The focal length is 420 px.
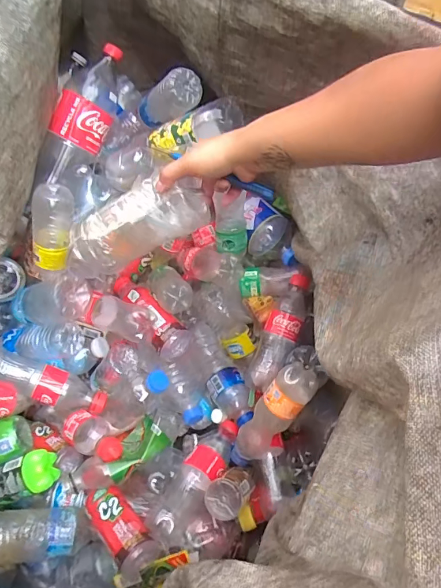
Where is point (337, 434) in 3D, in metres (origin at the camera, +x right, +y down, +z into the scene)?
(0.139, 0.167, 0.505)

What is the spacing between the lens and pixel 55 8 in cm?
62.7

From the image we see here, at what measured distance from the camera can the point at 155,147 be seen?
704mm

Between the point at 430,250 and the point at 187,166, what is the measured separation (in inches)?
10.63

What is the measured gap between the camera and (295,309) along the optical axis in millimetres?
649

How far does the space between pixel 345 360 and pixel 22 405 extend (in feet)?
1.70

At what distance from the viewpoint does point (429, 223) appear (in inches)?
18.76

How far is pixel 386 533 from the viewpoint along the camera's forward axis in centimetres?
41.3

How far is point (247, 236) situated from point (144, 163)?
0.695ft

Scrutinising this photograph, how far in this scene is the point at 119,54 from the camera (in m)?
0.73

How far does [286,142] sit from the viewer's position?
0.40 m

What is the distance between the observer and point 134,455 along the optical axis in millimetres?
594

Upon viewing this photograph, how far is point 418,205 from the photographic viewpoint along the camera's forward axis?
48.8cm

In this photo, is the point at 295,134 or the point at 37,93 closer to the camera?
the point at 295,134

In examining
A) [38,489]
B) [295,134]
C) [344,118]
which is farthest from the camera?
[38,489]

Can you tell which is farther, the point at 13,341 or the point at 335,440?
the point at 13,341

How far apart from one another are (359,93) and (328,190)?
312 millimetres

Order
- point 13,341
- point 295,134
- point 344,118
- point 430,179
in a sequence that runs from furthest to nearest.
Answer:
point 13,341 > point 430,179 > point 295,134 > point 344,118

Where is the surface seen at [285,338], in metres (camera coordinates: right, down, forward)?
(0.099, 0.068, 0.649)

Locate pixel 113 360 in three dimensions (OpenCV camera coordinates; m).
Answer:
(-0.162, 0.100, 0.641)

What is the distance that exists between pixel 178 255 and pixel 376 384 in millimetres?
506

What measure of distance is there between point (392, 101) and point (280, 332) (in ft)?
1.27

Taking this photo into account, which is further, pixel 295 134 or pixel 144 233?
pixel 144 233
